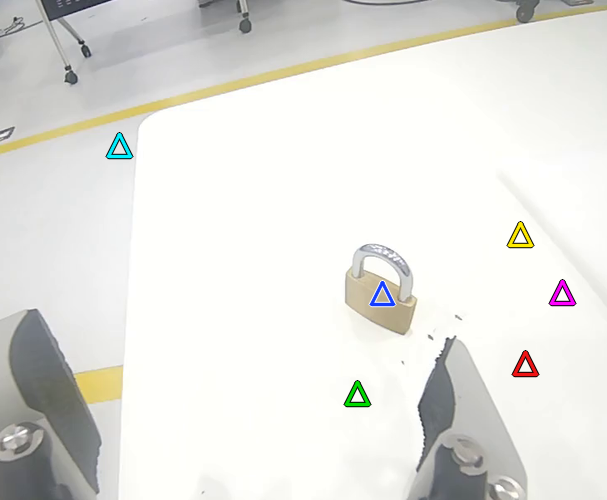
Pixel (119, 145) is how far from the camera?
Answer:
1.83 metres.
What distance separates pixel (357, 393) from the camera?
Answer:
0.23 metres.
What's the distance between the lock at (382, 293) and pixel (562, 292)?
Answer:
0.12 metres.
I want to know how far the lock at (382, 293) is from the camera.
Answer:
0.24 metres.
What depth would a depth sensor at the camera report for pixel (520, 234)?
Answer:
0.30 metres.
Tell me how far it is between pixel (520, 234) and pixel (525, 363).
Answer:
0.10 metres.
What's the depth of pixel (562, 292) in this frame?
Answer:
0.26 metres.
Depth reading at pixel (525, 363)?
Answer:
0.23 metres.
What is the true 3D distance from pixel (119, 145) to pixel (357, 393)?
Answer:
1.91 metres.
